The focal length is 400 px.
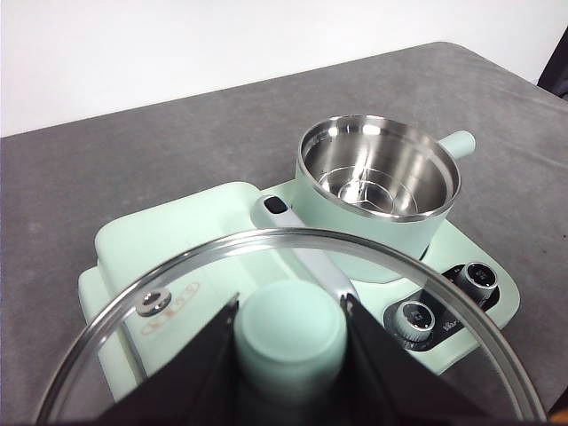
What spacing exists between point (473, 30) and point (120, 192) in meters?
0.978

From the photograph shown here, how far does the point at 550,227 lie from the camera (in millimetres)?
560

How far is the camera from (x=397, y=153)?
1.454 feet

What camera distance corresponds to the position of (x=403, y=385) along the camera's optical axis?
0.246ft

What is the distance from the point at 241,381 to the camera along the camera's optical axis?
106mm

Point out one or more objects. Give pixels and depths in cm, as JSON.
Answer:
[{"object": "small steamer", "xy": [378, 191], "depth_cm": 45.0}]

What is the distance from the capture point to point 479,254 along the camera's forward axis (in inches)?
16.93

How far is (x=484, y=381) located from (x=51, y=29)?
65.4 cm

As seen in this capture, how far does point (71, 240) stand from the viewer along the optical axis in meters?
0.460

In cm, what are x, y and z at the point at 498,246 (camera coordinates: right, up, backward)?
(26.9, -4.3, -52.5)

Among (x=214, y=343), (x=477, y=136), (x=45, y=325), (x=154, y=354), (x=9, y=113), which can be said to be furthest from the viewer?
(x=477, y=136)

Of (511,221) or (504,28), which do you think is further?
(504,28)

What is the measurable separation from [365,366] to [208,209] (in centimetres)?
32.7

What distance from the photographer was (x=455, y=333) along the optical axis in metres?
0.359

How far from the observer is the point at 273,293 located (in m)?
0.112

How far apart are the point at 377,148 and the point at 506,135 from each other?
398 millimetres

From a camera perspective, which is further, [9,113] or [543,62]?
[543,62]

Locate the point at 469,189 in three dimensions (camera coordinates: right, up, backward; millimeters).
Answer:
(267, 36, -602)
